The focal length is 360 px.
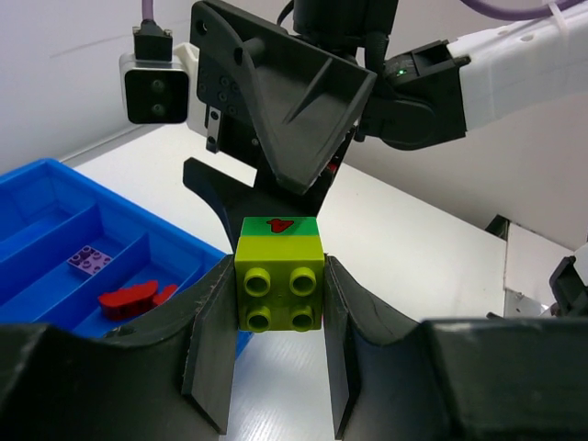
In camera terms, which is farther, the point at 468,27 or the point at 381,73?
the point at 468,27

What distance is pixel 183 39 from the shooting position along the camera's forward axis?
0.752 m

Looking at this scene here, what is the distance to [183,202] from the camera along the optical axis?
575 millimetres

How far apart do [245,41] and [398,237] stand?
50.7 cm

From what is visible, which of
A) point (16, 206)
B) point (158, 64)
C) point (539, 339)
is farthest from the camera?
point (16, 206)

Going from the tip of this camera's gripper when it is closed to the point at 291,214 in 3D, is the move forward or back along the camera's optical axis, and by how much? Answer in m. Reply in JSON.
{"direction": "forward", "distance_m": 0.087}

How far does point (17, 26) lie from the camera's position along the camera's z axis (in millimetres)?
486

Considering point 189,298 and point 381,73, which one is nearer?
point 189,298

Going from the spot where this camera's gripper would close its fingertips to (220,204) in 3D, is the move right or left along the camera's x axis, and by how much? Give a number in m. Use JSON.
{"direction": "left", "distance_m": 0.042}

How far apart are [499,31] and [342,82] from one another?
160 millimetres

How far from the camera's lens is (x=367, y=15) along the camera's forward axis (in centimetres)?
23.4

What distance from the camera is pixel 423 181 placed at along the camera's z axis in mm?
765

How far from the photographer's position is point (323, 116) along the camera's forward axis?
0.532 feet

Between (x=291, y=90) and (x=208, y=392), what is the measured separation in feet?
0.440

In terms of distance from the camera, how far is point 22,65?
51.2 centimetres

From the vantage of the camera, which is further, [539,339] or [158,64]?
[158,64]

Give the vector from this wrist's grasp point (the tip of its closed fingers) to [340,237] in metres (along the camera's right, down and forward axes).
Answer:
(0.078, 0.009, 0.447)

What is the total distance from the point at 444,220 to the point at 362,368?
687 millimetres

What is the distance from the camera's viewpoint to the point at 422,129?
0.262 metres

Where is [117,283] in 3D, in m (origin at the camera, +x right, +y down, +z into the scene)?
(-0.213, 0.074, 0.423)

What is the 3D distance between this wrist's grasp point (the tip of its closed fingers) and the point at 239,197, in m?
0.099

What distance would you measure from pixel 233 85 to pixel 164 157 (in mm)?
481

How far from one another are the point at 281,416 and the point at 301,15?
1.213 feet

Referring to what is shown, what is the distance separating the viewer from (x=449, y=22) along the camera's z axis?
0.601 metres

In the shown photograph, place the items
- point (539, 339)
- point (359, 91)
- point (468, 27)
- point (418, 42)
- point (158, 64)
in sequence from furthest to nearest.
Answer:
point (418, 42) > point (468, 27) > point (158, 64) > point (359, 91) > point (539, 339)

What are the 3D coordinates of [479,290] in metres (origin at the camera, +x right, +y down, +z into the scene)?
(0.292, 0.113, 0.576)

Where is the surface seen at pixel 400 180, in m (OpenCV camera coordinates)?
(0.225, -0.088, 0.789)
